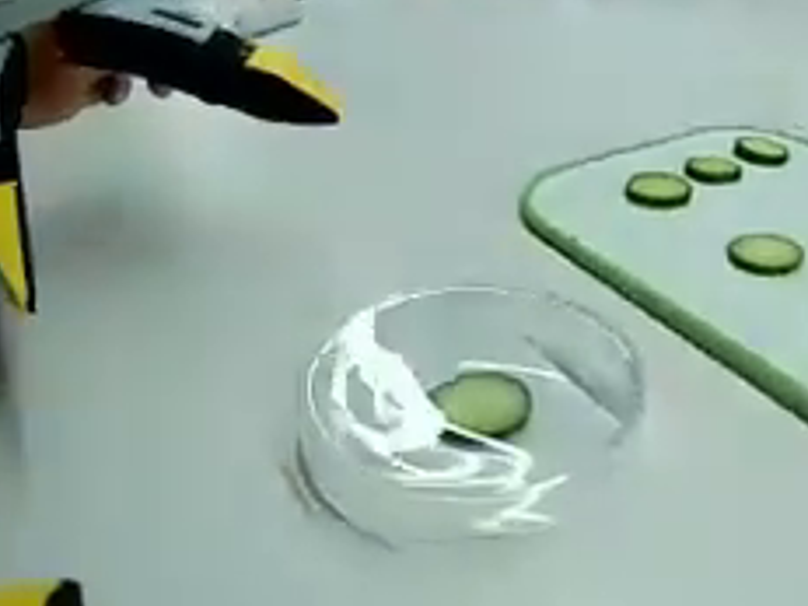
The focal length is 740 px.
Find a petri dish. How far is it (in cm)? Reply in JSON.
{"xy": [414, 478], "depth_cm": 21.0}
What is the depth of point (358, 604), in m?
0.170
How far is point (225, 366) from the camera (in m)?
0.259
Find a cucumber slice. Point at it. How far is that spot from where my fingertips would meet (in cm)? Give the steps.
Where the fingertips would meet: pixel (553, 547), depth ≈ 12.8 cm
Cucumber slice: pixel (484, 401), depth ≈ 23.1 cm
Ahead = object depth - fingertip depth = 23.1 - 12.8 = 10.3 cm
Right of the fingertips ≈ -1.4 cm
Down from the fingertips ≈ -0.6 cm
Total distance = √(ahead² + right² + down²) = √(10.3² + (-1.4)² + (-0.6)²) = 10.4 cm
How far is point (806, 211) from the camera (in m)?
0.344
